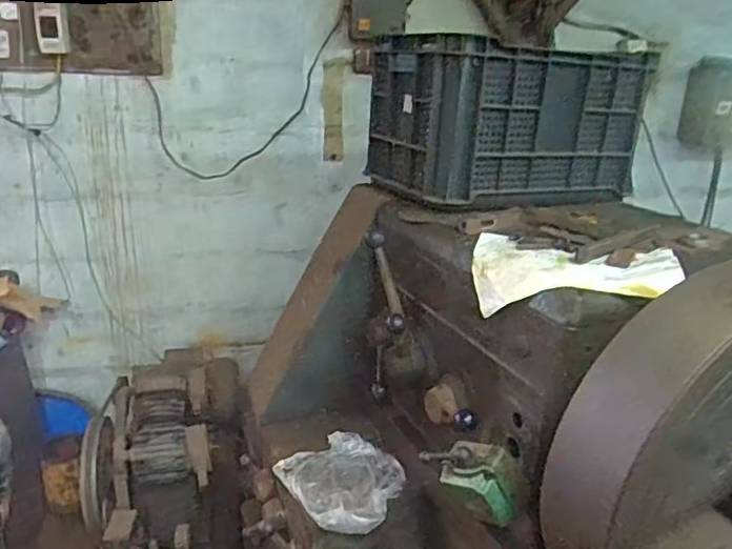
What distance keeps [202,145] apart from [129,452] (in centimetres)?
101.6

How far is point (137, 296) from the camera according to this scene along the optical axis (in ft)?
6.773

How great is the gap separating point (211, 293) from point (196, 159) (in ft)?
1.517

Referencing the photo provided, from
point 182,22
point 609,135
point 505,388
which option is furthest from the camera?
point 182,22

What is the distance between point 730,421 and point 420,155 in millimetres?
699

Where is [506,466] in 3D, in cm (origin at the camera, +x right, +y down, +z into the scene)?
(19.0, 25.9, 84.6)

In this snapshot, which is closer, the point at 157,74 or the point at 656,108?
the point at 157,74

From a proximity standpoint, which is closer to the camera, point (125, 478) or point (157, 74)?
point (125, 478)

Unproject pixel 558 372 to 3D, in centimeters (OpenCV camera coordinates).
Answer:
(24.8, 12.6, 80.3)

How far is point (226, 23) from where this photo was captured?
6.164 ft

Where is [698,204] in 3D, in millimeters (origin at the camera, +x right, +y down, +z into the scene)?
(1180, -248, 2218)

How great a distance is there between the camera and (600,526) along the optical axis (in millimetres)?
677

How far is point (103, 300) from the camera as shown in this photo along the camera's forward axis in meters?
2.022

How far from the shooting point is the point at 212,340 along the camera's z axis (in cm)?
219.6

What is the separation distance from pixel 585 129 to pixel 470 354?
49.5 cm

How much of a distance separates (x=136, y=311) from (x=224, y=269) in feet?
1.040

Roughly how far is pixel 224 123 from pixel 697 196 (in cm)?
163.7

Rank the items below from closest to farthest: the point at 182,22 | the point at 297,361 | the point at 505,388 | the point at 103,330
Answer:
the point at 505,388, the point at 297,361, the point at 182,22, the point at 103,330

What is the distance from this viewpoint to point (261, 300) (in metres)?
2.199

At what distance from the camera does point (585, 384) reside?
0.701 m

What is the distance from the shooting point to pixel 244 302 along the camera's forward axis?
2195 millimetres

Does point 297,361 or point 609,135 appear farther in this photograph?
point 297,361

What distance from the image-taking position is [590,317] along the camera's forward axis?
79.4 centimetres
